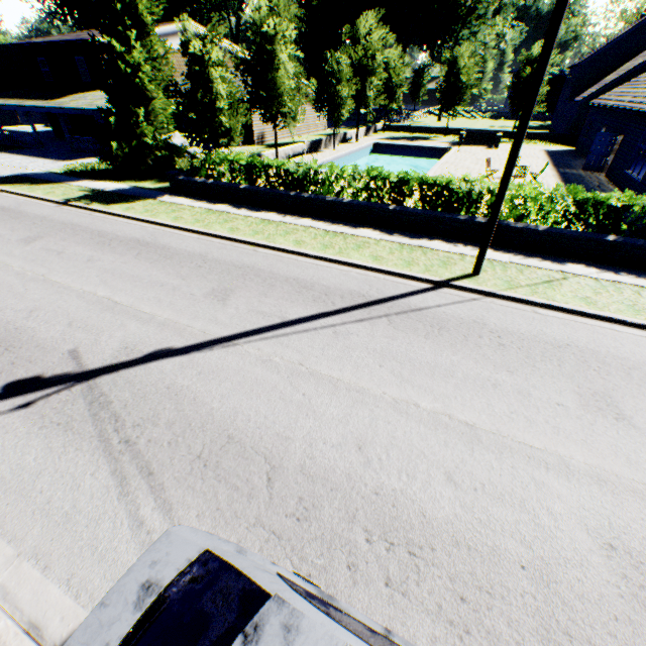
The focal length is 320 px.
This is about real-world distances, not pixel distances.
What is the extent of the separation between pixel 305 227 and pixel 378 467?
9.29m

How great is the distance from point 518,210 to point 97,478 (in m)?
12.5

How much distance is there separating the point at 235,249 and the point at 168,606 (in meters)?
9.40

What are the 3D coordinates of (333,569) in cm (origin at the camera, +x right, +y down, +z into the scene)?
(12, 269, 352)

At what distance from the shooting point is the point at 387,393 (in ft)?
18.2

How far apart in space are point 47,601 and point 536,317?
9301 mm

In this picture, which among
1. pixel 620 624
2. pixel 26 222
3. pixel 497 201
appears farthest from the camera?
pixel 26 222

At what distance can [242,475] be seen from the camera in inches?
171

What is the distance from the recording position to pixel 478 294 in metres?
8.33

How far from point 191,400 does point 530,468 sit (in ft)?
17.1

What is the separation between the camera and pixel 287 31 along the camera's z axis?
1566cm

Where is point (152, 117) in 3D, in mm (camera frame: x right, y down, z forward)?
(-9445, -11407, 17938)

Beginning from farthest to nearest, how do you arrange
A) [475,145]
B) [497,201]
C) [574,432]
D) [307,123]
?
[307,123], [475,145], [497,201], [574,432]

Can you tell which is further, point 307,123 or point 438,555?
point 307,123

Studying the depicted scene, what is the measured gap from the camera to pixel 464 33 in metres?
49.1

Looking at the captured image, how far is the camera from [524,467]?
4.48 meters

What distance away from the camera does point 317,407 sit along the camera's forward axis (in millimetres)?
5293

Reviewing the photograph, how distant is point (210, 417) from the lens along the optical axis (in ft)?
16.8

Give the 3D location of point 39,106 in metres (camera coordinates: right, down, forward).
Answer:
(-20.48, -15.66, 23.36)

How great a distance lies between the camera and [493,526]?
388 centimetres

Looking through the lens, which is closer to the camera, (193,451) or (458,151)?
(193,451)

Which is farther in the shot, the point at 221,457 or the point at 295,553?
the point at 221,457

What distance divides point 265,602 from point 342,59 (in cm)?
3009
